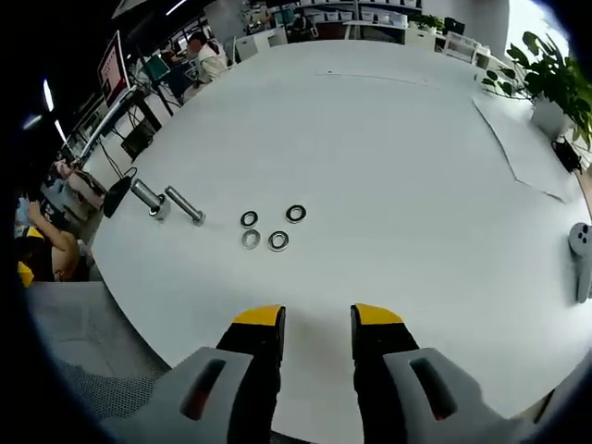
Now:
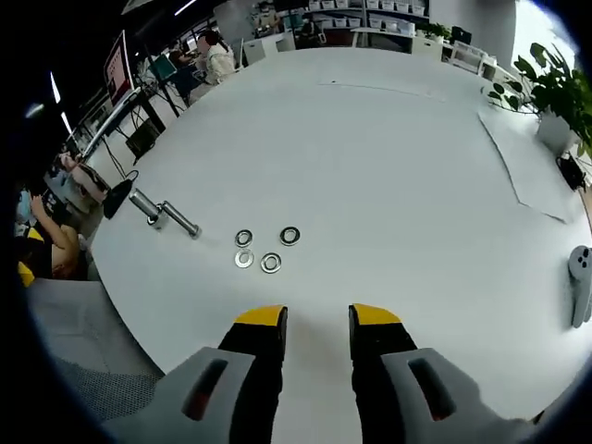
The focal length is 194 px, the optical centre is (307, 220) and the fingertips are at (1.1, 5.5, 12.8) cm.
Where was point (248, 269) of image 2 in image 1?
[254, 250]
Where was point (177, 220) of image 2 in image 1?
[180, 206]
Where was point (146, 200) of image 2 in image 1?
[148, 190]
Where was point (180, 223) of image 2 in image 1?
[184, 208]
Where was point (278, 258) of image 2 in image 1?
[285, 237]
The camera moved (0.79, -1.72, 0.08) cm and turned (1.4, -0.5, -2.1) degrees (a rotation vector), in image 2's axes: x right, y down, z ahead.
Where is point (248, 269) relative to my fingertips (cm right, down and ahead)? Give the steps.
In image 1: (254, 250)
Lens distortion: too large to triangulate
Depth by eye: about 18.1 cm
Right of the camera: about -5.9 cm
Down from the camera: about 4.9 cm
Offset = (right, down, depth) - fingertips = (-5.9, 4.9, 18.1) - (1.1, 5.5, 12.8) = (-7.0, -0.6, 5.3) cm
Would closing now pinch that exact spot? no
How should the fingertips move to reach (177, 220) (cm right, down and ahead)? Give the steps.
In image 1: (180, 206)
Lens distortion: too large to triangulate
Depth by eye: about 18.9 cm
Right of the camera: about -15.3 cm
Down from the camera: about 0.0 cm
Offset = (right, down, depth) - fingertips = (-15.3, 0.0, 18.9) - (1.1, 5.5, 12.8) = (-16.4, -5.5, 6.1) cm
Would closing now pinch that exact spot? no
